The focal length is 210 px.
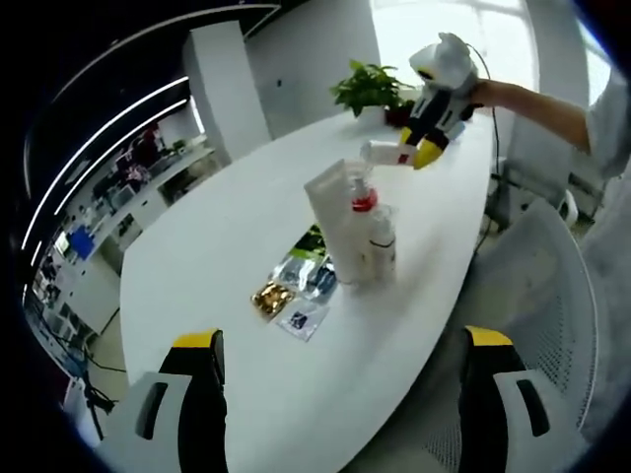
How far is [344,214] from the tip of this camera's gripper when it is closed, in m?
0.123

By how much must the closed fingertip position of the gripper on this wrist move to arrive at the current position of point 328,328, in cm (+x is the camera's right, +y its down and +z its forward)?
(-0.8, 6.7, 14.5)

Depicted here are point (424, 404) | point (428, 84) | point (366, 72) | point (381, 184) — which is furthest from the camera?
point (366, 72)

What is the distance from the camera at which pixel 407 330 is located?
0.244 metres

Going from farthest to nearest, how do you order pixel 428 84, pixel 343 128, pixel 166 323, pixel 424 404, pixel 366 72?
pixel 343 128, pixel 366 72, pixel 166 323, pixel 428 84, pixel 424 404

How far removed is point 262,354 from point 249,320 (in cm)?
6.4

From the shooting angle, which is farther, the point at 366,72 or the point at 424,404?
the point at 366,72

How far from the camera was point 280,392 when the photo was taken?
0.210m

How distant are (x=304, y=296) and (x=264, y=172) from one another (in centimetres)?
60.2

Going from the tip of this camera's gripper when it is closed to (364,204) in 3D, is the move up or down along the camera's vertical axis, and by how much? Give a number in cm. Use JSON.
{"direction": "up", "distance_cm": 9.5}

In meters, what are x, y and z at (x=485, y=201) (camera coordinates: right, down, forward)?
(0.350, -0.097, 0.392)

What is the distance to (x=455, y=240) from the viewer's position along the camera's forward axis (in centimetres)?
33.1

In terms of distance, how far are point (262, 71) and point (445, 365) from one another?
3617 mm

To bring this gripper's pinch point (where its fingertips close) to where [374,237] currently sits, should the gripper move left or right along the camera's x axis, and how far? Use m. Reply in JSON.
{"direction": "right", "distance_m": 0.048}

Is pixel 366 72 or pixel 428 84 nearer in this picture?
pixel 428 84

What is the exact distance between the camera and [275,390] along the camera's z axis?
21.2 cm

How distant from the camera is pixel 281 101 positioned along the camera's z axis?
8.213 ft

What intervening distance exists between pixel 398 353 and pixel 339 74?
2.723m

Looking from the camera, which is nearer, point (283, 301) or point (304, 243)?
point (283, 301)

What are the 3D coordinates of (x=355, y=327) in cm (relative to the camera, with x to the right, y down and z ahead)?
(2.6, 11.4, 26.4)

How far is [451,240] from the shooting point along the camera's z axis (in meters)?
0.334

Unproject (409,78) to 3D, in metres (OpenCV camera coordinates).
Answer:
(0.756, -1.694, 1.558)

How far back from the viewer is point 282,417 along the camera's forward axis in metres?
0.184

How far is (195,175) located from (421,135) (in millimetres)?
3383

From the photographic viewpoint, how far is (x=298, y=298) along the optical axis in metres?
0.312

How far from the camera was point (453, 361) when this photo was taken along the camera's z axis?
19.9 cm

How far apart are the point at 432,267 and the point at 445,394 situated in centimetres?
19.4
